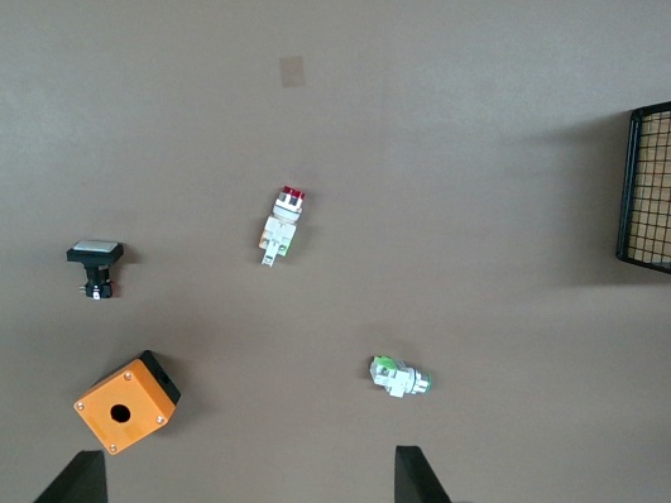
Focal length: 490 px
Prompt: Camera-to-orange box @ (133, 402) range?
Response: 51.0cm

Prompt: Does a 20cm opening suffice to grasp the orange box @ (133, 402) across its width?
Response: Yes

